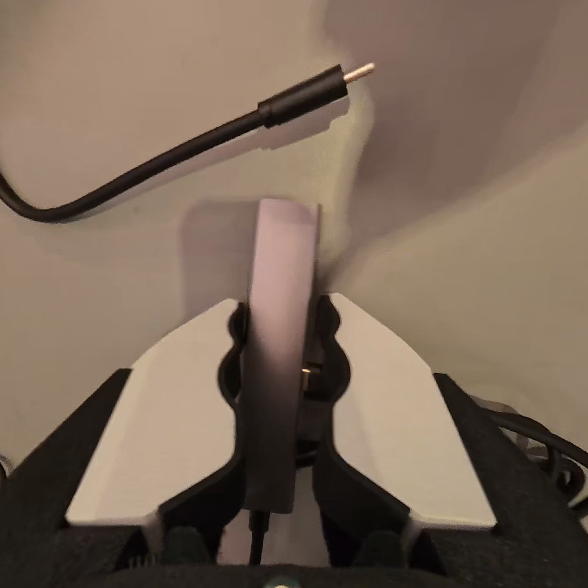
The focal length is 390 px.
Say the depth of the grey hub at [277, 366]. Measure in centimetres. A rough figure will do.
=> That's 13 centimetres.
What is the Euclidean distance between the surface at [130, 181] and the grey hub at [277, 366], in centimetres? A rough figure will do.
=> Roughly 8 centimetres.
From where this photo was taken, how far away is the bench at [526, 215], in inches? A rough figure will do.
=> Roughly 5 inches from the viewpoint.
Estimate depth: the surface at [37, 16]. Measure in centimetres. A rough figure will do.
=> It's about 13 centimetres away.
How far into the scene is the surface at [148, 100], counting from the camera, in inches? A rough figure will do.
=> Looks like 5 inches.
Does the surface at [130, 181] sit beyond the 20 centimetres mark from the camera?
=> no
